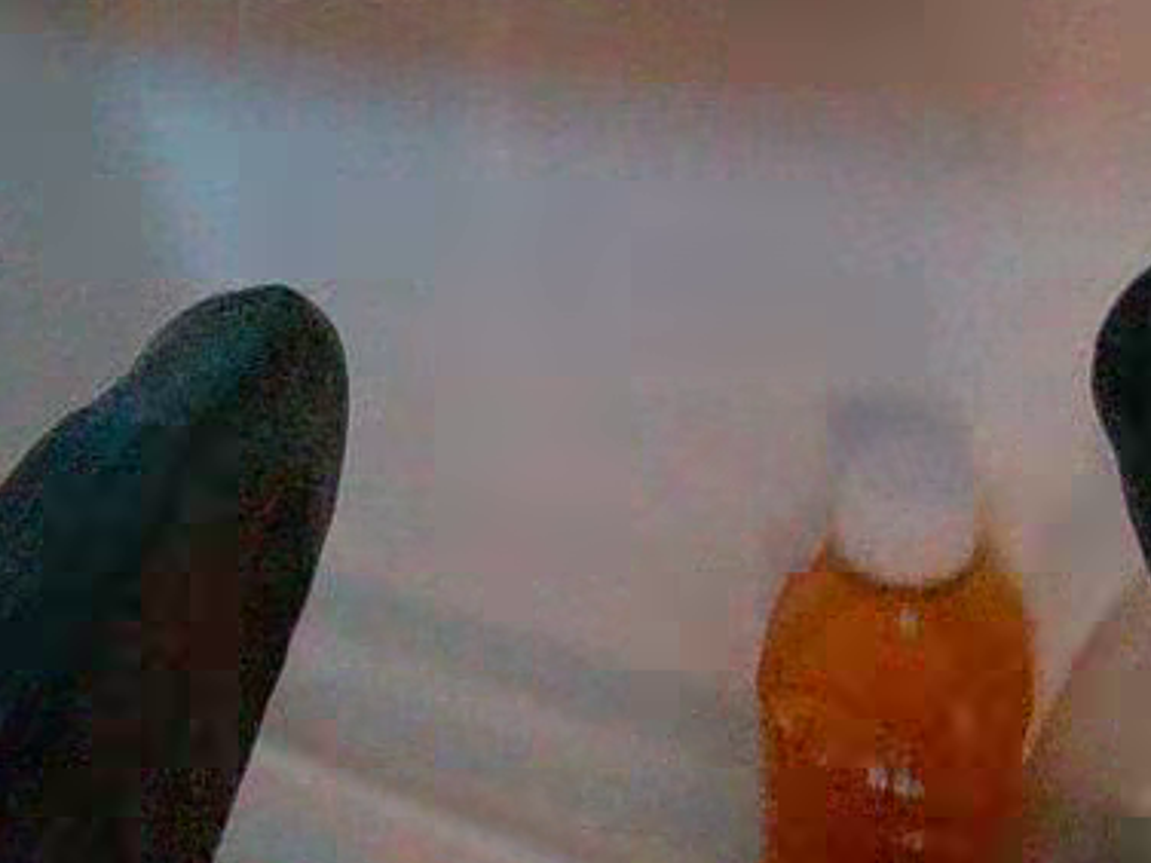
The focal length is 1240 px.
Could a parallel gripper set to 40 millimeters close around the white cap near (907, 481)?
Yes.
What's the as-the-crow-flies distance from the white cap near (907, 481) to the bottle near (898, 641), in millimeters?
It comes to 30 millimeters.
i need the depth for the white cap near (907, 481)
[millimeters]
It's roughly 235 millimeters from the lens.
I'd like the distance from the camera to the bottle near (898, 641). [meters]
Approximately 0.23 meters.
